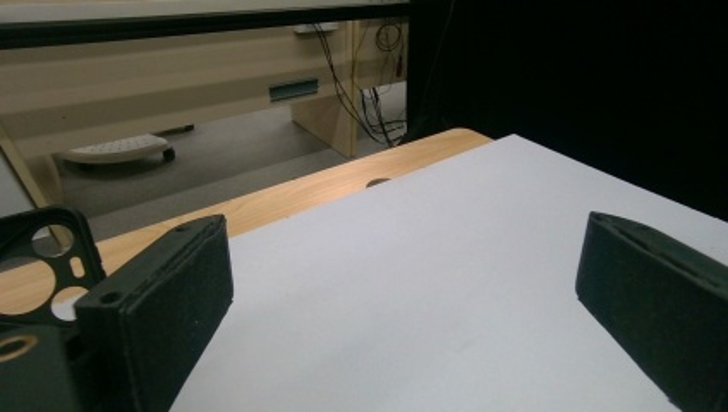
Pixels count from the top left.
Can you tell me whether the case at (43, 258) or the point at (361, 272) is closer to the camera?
I'd say the case at (43, 258).
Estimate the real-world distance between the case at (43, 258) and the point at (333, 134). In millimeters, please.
Roughly 1722 millimeters in a straight line.
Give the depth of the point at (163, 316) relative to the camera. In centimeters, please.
It's roughly 6.5 centimeters from the lens.
